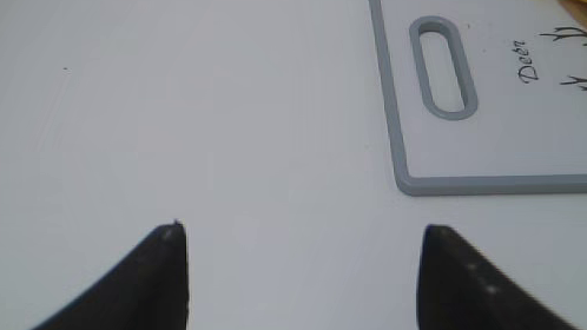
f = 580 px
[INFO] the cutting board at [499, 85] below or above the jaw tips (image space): above
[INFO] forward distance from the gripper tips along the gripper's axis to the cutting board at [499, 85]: 32.0 cm
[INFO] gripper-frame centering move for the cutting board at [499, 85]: 15.3 cm to the right; 6.0 cm down
